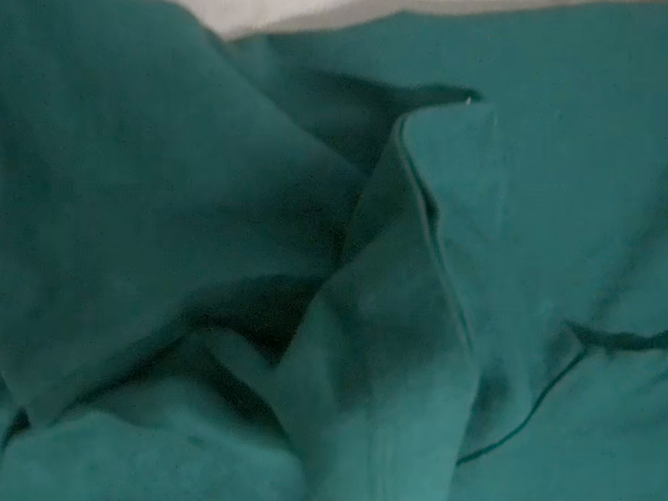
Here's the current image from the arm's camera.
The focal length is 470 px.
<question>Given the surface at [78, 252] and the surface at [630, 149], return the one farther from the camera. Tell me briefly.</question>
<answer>That would be the surface at [630, 149].</answer>
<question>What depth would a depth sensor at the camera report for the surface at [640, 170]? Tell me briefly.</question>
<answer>I'd estimate 8.4 inches.</answer>
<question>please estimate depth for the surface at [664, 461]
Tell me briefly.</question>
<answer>Roughly 8.3 inches.</answer>
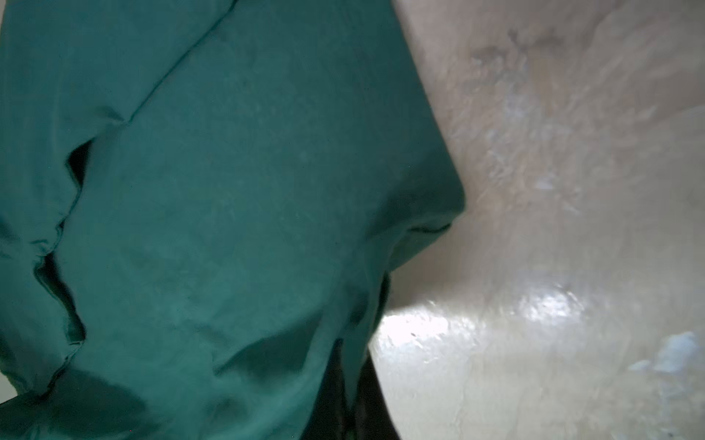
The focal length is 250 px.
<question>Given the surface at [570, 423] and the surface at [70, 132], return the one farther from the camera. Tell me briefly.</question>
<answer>That would be the surface at [70, 132].</answer>
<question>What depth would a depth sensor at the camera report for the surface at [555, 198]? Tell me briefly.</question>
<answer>I'd estimate 3.6 inches.</answer>
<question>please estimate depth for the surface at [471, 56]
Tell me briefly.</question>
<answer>Roughly 3.7 inches.</answer>
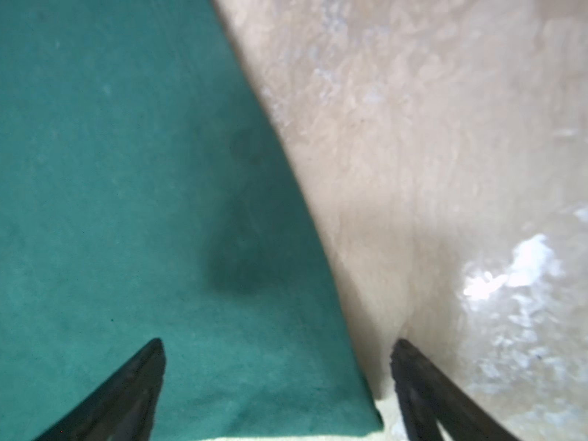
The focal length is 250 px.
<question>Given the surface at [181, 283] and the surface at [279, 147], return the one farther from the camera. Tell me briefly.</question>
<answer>That would be the surface at [181, 283].</answer>
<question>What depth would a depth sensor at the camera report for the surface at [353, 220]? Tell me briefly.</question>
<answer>I'd estimate 3.5 inches.</answer>
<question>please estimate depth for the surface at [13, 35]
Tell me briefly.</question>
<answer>Roughly 4.1 inches.</answer>
